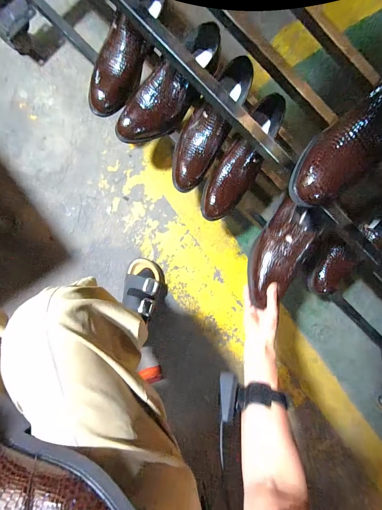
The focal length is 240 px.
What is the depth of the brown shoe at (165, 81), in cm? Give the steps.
Edge pixels: (217, 24), (130, 144)
Actual span parallel to the image plane ≈ 32.2 cm
Apparent span = √((217 - 130)² + (144 - 24)²) = 148 px
Distance from the camera = focal length × actual span / apparent span = 240 × 32.2 / 148 = 52.2 cm
